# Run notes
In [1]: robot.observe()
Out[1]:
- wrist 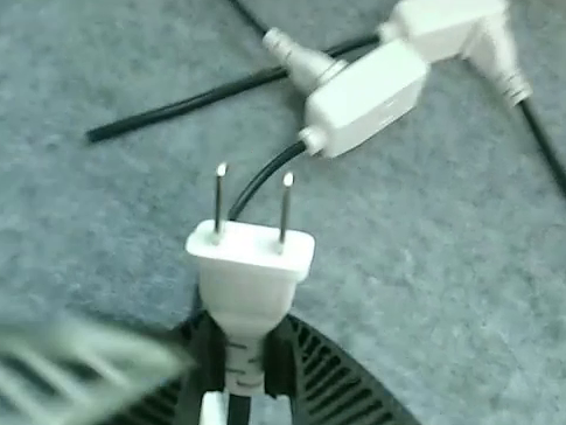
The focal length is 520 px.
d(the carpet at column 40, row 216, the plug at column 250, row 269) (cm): 13
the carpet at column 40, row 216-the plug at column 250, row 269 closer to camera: plug
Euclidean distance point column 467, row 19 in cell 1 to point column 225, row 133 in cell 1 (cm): 11
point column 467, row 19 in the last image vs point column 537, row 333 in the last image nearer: point column 537, row 333 in the last image
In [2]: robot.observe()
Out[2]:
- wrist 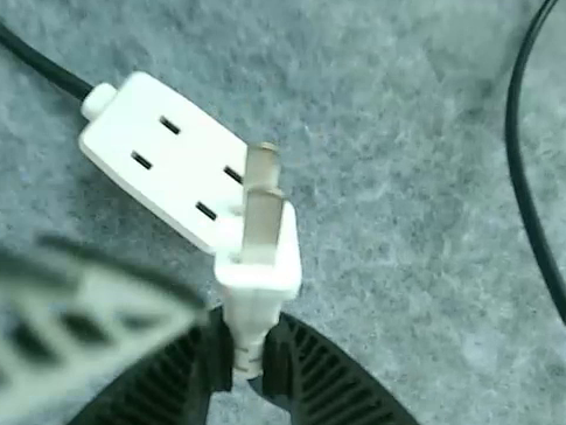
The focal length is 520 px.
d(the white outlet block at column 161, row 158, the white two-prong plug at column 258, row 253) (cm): 5
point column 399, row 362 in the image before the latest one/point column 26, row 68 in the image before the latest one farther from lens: point column 26, row 68 in the image before the latest one
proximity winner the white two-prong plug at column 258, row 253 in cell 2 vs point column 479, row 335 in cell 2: white two-prong plug at column 258, row 253 in cell 2
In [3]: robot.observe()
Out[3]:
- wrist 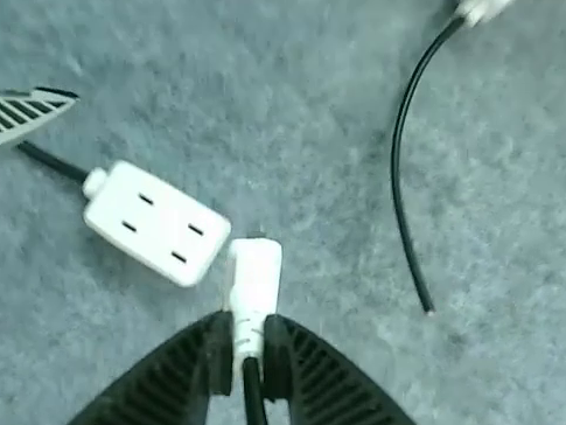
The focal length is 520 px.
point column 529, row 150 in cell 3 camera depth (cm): 22
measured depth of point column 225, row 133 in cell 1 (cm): 22
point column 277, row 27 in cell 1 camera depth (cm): 25
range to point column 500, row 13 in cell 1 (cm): 23
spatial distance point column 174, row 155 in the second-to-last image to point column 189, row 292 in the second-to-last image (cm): 4
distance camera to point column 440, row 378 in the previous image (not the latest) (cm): 16
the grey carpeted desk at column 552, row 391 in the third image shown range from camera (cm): 22
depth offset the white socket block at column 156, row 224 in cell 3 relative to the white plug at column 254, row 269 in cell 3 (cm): 6
